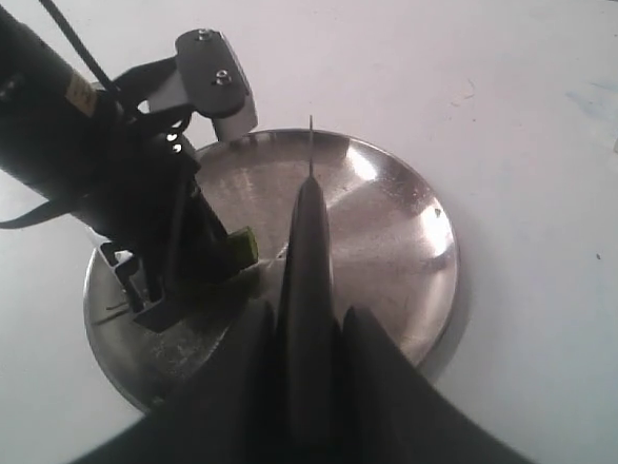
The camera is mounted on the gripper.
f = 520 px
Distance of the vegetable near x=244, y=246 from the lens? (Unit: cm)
About 36 centimeters from the camera.

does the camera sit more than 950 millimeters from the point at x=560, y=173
No.

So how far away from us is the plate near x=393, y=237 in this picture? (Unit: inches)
Approximately 15 inches.

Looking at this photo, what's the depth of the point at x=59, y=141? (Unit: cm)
About 23 centimeters.

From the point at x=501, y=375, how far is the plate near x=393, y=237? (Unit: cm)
It's about 12 centimeters.

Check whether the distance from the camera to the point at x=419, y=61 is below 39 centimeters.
No.

